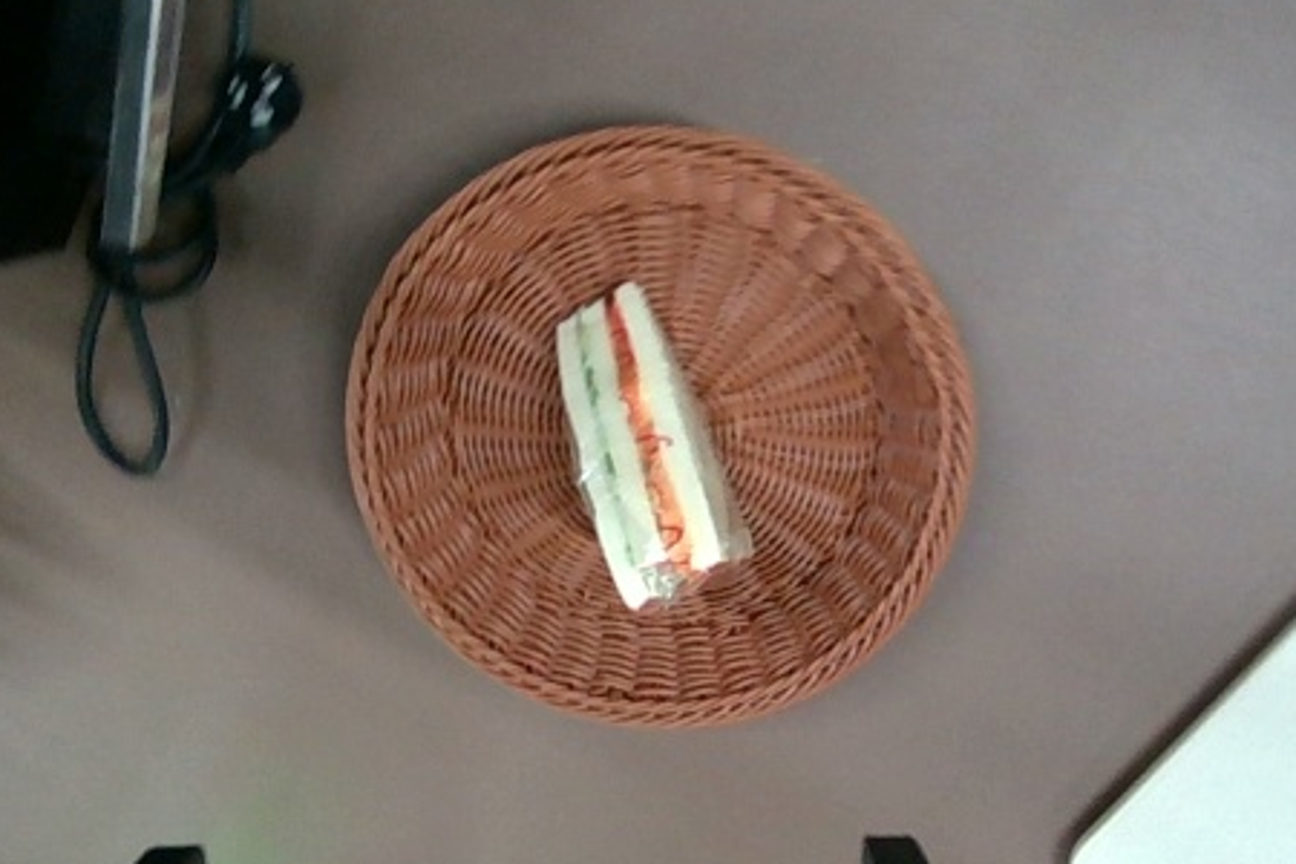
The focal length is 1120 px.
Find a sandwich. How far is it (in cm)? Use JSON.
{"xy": [646, 447], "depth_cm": 48.8}
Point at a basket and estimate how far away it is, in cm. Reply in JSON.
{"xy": [444, 528], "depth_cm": 57.5}
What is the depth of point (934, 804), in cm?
64.5
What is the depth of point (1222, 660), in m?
0.602
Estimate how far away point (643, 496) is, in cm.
48.0
